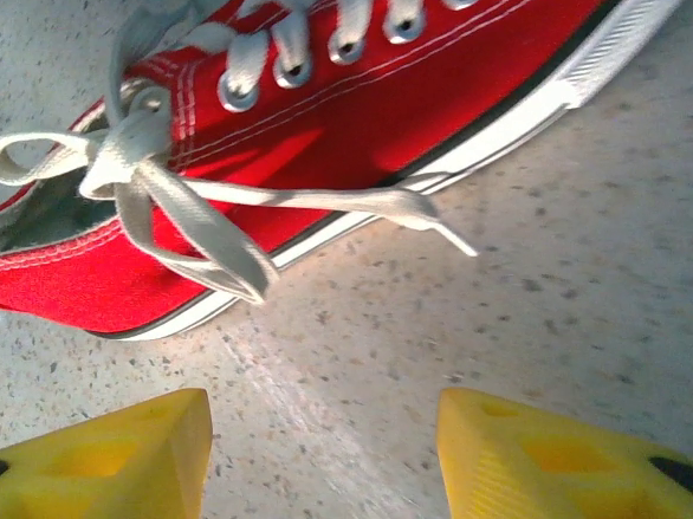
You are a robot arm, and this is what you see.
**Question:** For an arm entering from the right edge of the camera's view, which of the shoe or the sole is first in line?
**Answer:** the sole

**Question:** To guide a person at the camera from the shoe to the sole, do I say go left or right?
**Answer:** right

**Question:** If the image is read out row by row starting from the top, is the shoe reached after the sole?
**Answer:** yes

